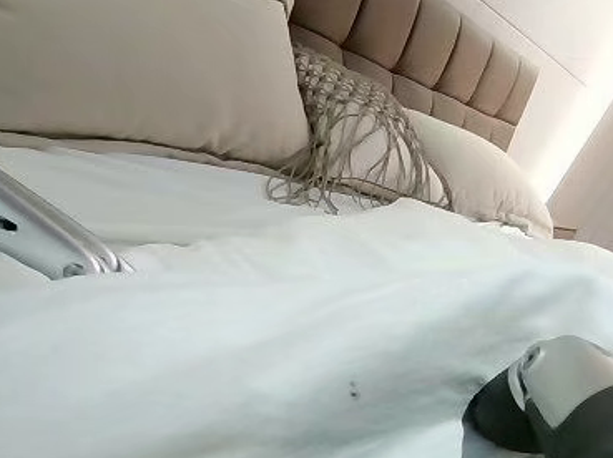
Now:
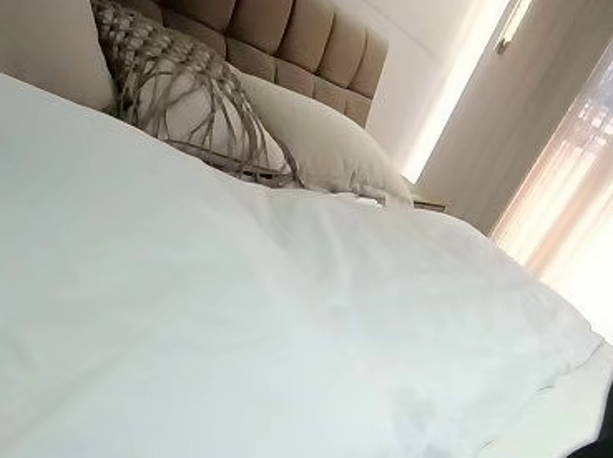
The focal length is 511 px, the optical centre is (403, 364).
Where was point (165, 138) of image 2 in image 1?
[348, 177]
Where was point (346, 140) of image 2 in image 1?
[498, 171]
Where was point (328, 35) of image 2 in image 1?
[484, 67]
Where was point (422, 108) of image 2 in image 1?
[559, 131]
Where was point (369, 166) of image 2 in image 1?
[517, 195]
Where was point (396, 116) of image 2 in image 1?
[532, 140]
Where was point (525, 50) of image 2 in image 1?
out of view
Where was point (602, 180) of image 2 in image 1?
out of view
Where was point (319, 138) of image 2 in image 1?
[474, 169]
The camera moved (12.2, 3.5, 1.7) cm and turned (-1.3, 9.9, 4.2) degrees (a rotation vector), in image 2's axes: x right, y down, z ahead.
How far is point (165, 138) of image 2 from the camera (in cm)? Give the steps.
Same point in image 1: (348, 177)
Lens distortion: small
Without the rotation = (348, 177) rotated by (1.3, -9.9, -4.2) degrees = (240, 165)
Parallax in x = 240 - 165 = 75 px
Pixels from centre = 240 - 403 = -163 px
Depth = (focal length * move right - pixels from centre * move ahead) / parallax = (511 * 12.2 - (-163) * 1.7) / 75 = (6234.2 - (-277.1)) / 75 = 6511.3 / 75 = 86.8 cm
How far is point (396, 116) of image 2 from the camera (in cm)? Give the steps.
Same point in image 1: (532, 140)
Lens distortion: small
Without the rotation = (532, 140) rotated by (1.3, -9.9, -4.2) degrees = (425, 126)
Parallax in x = 425 - 396 = 29 px
Pixels from centre = 425 - 403 = 22 px
Depth = (focal length * move right - pixels from centre * move ahead) / parallax = (511 * 12.2 - 22 * 1.7) / 29 = (6234.2 - 37.4) / 29 = 6196.8 / 29 = 213.7 cm
